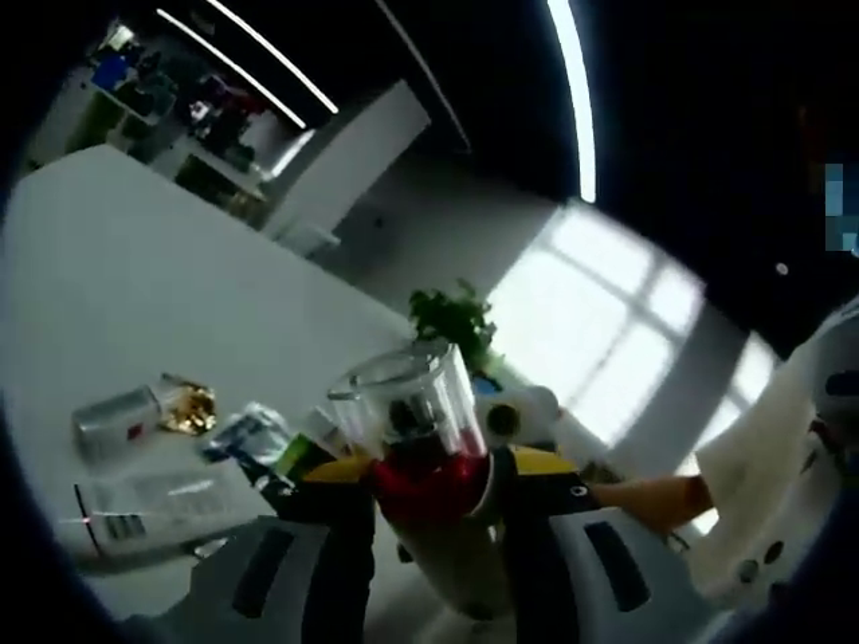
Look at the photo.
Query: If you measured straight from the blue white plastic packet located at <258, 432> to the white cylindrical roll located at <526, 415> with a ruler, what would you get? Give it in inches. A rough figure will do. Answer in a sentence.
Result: From the blue white plastic packet located at <258, 432> to the white cylindrical roll located at <526, 415> it is 10 in.
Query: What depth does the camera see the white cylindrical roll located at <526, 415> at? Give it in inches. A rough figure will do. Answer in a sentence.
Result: The estimated depth of the white cylindrical roll located at <526, 415> from the camera is 8 in.
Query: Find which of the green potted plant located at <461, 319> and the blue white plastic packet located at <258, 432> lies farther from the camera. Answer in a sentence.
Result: In terms of distance to the camera, between the green potted plant located at <461, 319> and the blue white plastic packet located at <258, 432> the larger belongs to the green potted plant.
